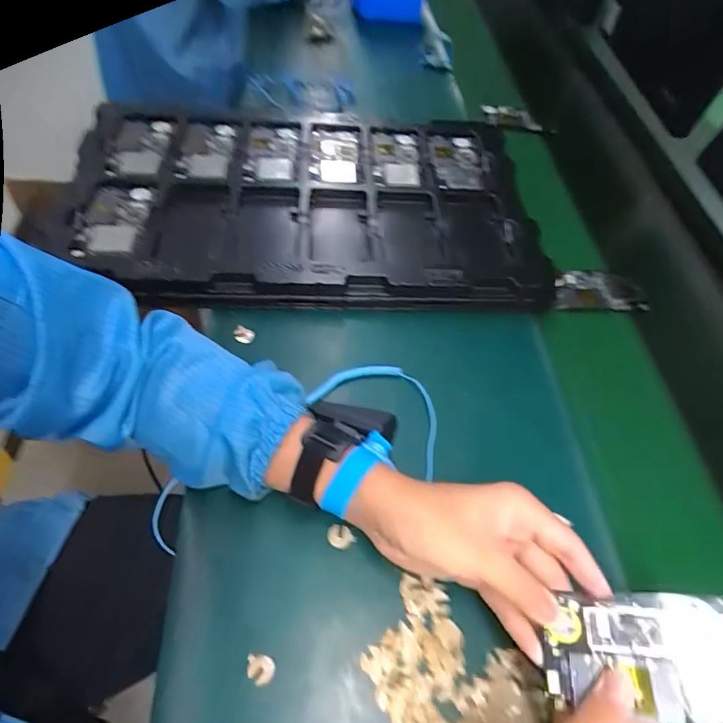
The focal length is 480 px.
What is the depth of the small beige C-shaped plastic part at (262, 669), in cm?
34.1
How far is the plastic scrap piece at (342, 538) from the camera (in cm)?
38.6
